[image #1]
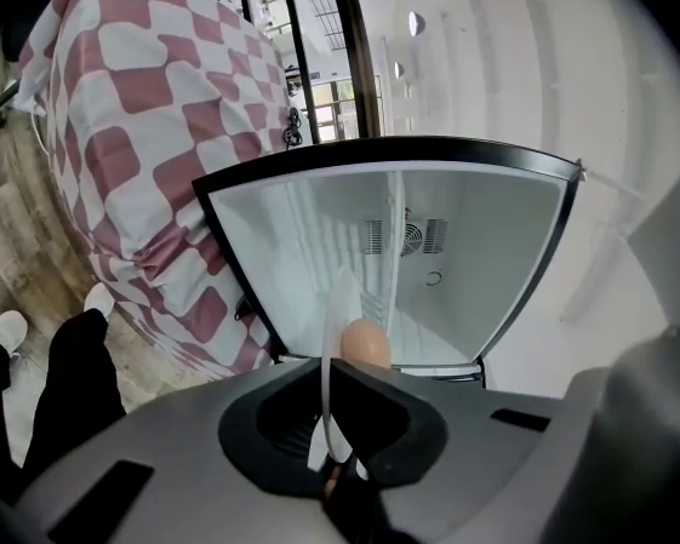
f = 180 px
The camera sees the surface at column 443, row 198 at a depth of 341 millimeters.
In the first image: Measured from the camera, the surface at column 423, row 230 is 391 millimeters away.
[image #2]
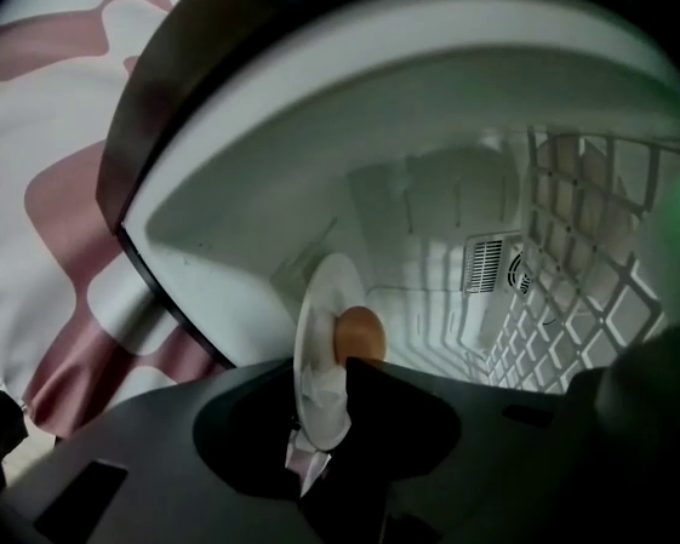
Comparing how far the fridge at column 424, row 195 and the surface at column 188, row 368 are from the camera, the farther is the fridge at column 424, row 195.
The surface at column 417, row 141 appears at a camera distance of 161 millimeters.
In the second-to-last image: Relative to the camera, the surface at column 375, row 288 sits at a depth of 515 millimeters.
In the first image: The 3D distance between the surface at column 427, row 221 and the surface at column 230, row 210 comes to 375 millimeters.
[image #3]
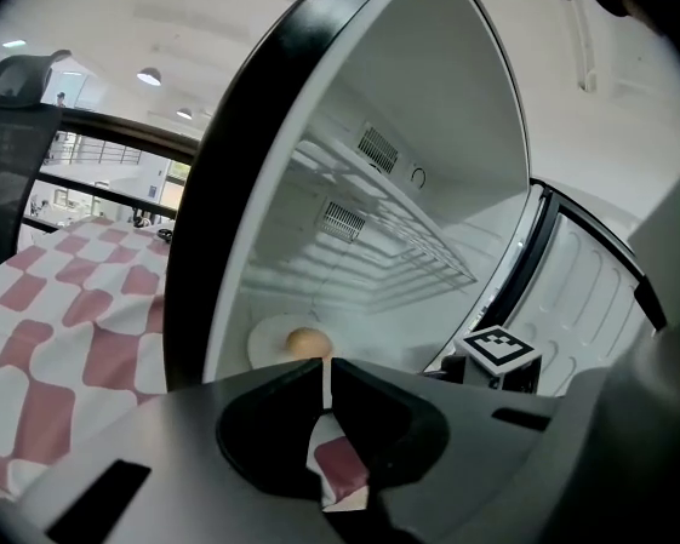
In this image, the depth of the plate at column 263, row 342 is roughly 211 millimeters.
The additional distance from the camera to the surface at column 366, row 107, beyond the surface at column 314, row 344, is 33 millimeters.
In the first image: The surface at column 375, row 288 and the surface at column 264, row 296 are 315 millimeters apart.
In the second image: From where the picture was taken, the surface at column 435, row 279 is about 258 millimeters away.
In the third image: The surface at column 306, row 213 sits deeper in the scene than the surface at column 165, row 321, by 226 millimeters.
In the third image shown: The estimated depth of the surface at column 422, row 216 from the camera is 131 millimeters.
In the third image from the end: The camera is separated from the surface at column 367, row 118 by 517 millimeters.
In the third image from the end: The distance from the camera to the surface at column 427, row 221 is 376 millimeters.
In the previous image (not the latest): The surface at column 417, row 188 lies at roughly 192 millimeters from the camera.
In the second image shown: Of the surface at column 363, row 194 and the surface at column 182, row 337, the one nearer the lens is the surface at column 182, row 337.
